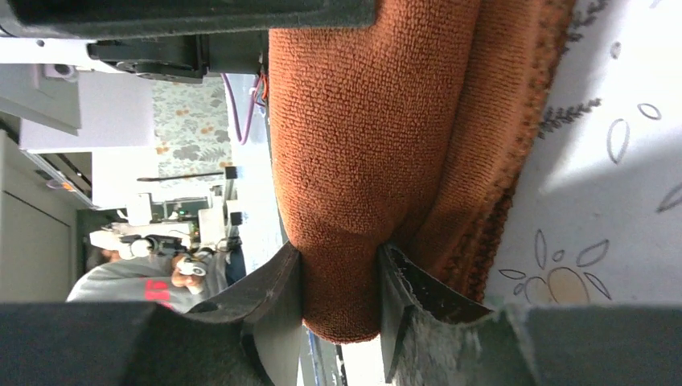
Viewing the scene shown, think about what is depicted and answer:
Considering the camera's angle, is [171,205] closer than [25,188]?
Yes

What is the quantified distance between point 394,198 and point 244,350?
0.063 metres

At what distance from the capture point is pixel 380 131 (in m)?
0.096

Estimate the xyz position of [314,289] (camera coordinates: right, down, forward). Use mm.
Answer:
(-11, 33, 125)

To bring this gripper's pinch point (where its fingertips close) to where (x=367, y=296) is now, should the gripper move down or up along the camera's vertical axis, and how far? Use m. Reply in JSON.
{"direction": "down", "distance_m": 0.019}

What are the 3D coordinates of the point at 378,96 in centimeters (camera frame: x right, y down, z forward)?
(0.9, -2.6, 9.1)

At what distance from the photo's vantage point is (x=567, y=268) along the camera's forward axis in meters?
0.094

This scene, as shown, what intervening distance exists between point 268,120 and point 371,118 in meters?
0.350

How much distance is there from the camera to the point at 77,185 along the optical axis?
151.79 inches

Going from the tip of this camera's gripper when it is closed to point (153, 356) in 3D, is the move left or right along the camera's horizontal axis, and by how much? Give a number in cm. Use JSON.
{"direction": "left", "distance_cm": 2.1}

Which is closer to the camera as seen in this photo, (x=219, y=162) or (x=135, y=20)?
(x=135, y=20)

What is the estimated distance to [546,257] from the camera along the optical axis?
0.099 meters

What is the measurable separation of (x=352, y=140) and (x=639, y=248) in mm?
72

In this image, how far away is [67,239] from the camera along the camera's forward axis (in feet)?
13.516

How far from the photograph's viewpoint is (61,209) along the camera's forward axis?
13.143 ft

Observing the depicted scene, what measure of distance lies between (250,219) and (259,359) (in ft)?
1.981

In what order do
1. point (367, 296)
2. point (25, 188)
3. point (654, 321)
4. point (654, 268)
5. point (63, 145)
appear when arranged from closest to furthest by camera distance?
1. point (654, 321)
2. point (654, 268)
3. point (367, 296)
4. point (63, 145)
5. point (25, 188)

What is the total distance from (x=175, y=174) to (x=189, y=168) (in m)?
0.085

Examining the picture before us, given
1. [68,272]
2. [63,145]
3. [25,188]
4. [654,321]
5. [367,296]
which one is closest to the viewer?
[654,321]

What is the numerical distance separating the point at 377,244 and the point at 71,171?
471.9cm

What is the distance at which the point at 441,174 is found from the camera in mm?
111

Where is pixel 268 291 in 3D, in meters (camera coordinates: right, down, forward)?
(-0.018, 0.023, 0.084)

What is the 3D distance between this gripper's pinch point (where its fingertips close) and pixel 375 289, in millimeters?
29

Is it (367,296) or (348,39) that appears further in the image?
(367,296)

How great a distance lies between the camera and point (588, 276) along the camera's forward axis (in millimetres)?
88

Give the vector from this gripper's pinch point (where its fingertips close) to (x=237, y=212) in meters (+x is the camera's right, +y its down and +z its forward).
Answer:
(-0.236, 0.017, 0.627)

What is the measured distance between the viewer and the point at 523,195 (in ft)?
0.341
